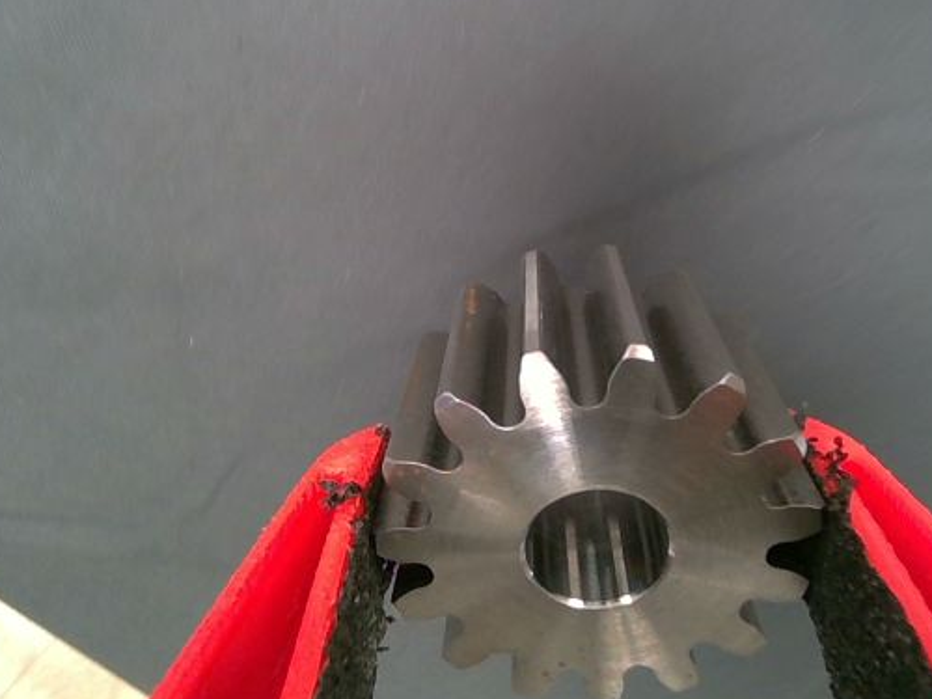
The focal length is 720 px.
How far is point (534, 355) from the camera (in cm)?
7.1
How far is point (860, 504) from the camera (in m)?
0.07
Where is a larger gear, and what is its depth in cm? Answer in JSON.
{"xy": [608, 422], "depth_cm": 7.3}
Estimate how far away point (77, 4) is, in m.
0.15
